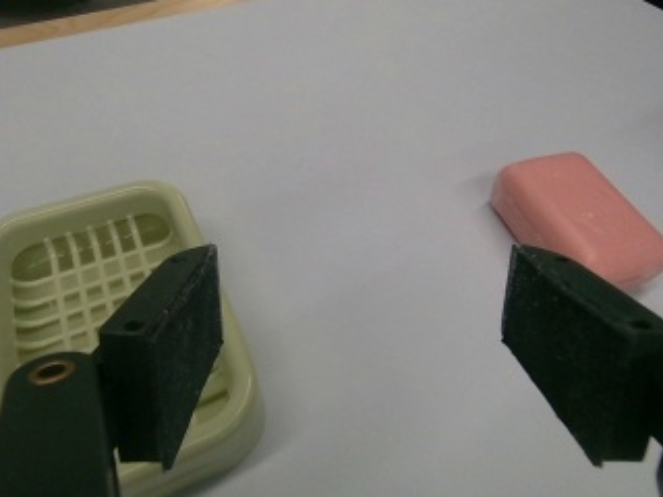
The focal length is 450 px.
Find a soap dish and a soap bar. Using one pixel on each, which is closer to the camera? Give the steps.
Soap dish: pixel (73, 280), depth ~ 18.7 cm
Soap bar: pixel (585, 218), depth ~ 21.0 cm
Depths: 18.7 < 21.0
Closer: soap dish
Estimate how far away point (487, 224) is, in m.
0.24
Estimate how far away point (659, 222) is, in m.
0.25
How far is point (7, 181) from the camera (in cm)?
23.7
